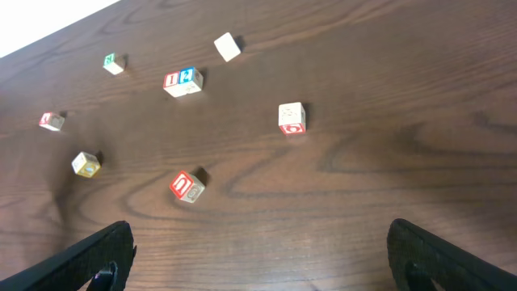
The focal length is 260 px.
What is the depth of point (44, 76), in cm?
69.8
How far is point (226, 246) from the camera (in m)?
0.335
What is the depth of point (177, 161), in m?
0.417
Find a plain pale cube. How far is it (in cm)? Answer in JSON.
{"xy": [227, 47], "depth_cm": 44.1}
